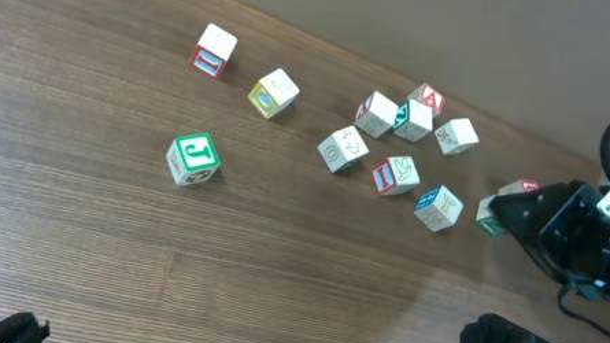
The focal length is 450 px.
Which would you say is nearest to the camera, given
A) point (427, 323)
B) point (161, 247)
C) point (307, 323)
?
point (161, 247)

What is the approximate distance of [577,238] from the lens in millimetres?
386

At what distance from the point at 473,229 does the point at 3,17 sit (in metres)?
0.49

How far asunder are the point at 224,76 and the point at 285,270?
191mm

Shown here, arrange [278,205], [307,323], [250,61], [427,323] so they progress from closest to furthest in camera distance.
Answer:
[307,323] < [278,205] < [427,323] < [250,61]

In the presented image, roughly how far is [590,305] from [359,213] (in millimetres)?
319

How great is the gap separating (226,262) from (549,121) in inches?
18.93

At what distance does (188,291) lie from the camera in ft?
1.06

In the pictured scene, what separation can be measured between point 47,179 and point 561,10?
0.49 m

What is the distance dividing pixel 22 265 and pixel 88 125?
11.7cm

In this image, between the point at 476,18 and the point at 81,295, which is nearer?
the point at 81,295

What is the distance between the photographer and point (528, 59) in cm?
52.0

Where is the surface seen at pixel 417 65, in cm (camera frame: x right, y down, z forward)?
(13.0, -12.4, 53.8)

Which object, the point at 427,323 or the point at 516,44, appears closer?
the point at 427,323

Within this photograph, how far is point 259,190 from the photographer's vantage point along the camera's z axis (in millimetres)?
388

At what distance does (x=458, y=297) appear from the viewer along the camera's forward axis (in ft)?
1.47

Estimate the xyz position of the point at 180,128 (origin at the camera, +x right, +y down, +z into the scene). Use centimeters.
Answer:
(-10.8, -3.7, 37.5)

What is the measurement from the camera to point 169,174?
35.3 centimetres

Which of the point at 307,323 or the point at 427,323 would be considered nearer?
the point at 307,323

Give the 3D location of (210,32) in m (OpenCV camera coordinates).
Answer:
(-0.086, -0.125, 0.395)

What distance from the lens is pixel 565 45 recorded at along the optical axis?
0.50 meters

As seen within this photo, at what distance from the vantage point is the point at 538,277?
51.8 centimetres

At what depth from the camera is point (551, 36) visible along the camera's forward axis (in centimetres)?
48.9
